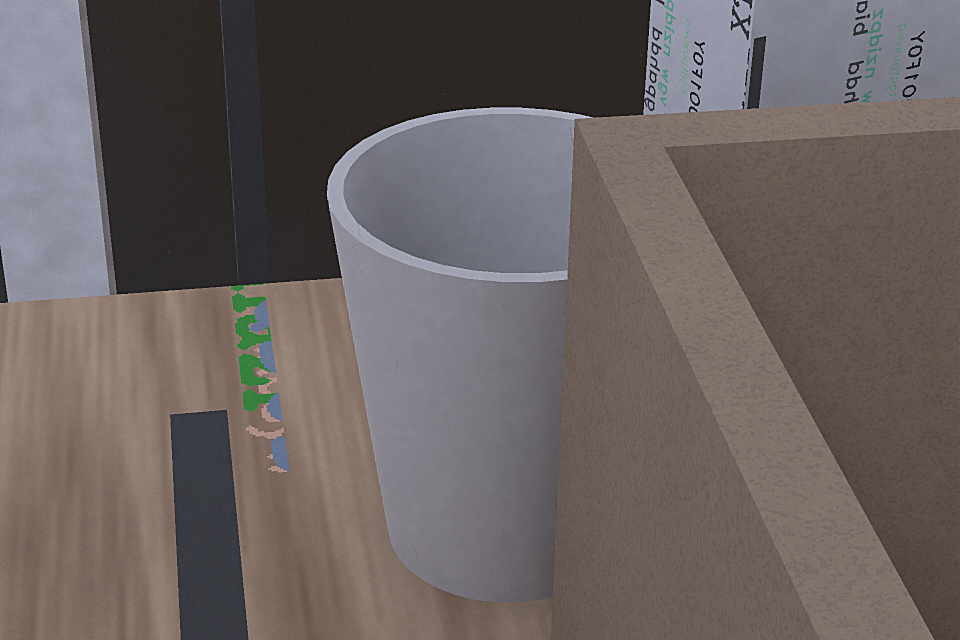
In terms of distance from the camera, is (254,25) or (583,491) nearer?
(583,491)

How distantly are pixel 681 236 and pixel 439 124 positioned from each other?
0.128m

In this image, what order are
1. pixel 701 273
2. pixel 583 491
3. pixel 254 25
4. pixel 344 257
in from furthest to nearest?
pixel 254 25
pixel 344 257
pixel 583 491
pixel 701 273

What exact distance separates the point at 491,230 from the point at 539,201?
0.012m

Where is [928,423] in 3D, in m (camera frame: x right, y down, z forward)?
(0.075, 0.017, 0.306)

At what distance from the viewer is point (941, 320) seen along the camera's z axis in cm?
29.5

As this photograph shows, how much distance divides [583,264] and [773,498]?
8.8cm

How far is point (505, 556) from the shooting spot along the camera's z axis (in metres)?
0.356

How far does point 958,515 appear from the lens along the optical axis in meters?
0.318

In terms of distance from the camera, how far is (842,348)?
0.295m

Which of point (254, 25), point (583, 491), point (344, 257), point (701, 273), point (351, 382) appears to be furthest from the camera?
point (254, 25)

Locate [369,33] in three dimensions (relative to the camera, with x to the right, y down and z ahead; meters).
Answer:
(-0.163, -0.422, 2.685)

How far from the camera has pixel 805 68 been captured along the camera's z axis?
38.6cm

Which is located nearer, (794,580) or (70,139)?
(794,580)

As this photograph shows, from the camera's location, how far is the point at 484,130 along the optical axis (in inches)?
14.59

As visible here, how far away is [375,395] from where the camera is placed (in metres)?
0.349

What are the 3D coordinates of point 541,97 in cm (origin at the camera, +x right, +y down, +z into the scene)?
(8.5, -30.6, 250.5)

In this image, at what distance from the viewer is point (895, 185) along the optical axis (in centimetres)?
28.0

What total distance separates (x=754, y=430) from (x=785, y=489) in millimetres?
11

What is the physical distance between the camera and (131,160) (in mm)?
2326

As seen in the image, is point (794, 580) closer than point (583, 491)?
Yes

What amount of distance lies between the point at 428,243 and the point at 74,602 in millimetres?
101

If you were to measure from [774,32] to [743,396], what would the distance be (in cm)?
17.9
